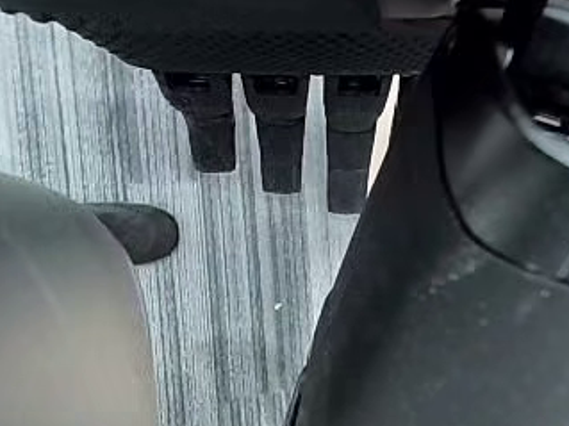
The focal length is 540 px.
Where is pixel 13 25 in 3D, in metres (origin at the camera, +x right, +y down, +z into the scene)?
(-0.271, -0.190, 0.561)

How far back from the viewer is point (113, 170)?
59.3cm

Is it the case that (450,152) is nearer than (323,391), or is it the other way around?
(450,152)

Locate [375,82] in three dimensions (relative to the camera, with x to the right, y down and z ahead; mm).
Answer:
(20, -28, 114)

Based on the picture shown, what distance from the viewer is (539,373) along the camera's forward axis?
0.064 meters

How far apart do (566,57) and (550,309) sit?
0.090 feet

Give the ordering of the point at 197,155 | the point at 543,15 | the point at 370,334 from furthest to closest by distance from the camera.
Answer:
the point at 197,155, the point at 370,334, the point at 543,15

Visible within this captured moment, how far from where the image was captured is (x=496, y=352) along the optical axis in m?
0.064

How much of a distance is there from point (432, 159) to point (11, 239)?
88mm

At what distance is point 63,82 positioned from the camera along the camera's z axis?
22.67 inches

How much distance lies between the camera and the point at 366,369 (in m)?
0.074

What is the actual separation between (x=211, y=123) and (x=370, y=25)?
0.097 metres

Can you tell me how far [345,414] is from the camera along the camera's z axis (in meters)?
0.080

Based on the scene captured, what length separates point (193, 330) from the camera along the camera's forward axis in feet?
2.062

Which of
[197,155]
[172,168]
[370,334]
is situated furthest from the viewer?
[172,168]

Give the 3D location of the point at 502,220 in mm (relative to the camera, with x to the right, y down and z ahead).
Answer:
(23, 1, 55)

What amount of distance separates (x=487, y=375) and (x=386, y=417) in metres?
0.017

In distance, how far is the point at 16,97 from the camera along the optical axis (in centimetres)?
56.5

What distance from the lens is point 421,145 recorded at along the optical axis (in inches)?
2.37

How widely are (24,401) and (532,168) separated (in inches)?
3.65

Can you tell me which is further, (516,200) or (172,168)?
(172,168)

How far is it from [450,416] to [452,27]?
0.163ft

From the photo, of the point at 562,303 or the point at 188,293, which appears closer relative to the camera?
the point at 562,303
